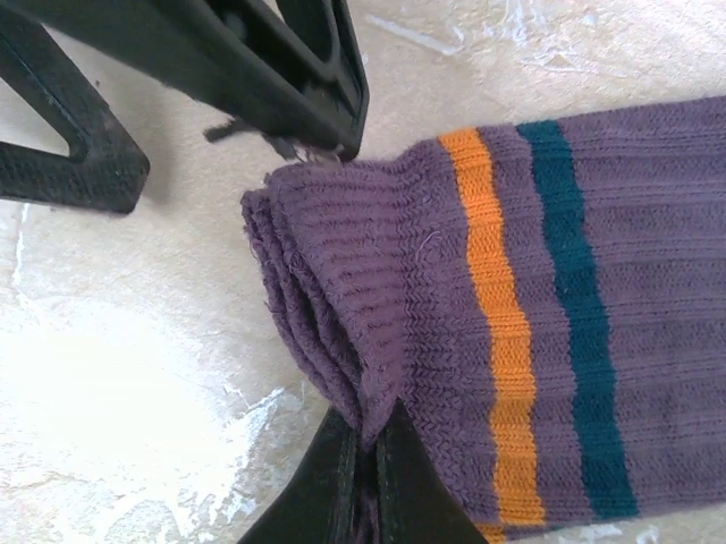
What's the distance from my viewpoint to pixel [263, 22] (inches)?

Looks like 2.5 in.

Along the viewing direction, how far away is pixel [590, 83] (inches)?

It's roughly 4.5 in from the lens.

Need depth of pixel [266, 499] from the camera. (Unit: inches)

Around 4.2 in.

